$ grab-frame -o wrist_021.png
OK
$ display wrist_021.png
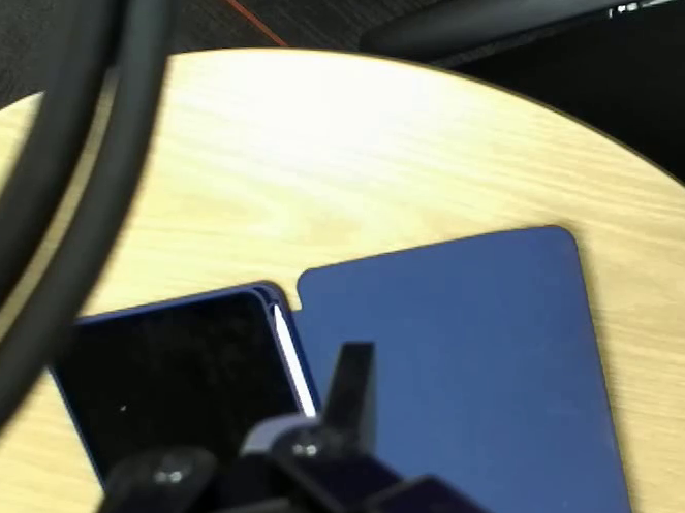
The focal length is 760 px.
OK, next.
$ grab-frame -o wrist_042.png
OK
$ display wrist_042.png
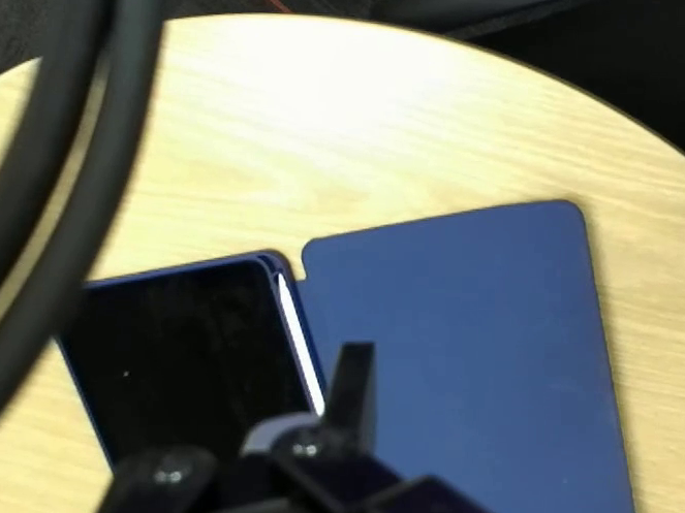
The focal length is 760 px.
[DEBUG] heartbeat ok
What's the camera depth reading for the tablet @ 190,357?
56 cm.

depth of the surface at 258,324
Roughly 53 cm from the viewpoint.

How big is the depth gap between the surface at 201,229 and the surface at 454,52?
That's about 9 cm.

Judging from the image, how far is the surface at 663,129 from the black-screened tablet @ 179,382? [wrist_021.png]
Around 50 cm.

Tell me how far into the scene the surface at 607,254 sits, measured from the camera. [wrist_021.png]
Depth: 46 cm.

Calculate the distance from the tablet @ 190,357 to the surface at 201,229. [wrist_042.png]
10 cm or so.

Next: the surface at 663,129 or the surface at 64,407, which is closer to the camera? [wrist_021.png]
the surface at 64,407

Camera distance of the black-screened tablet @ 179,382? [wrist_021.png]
The black-screened tablet @ 179,382 sits about 56 cm away.

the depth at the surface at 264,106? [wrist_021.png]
The surface at 264,106 sits about 49 cm away.

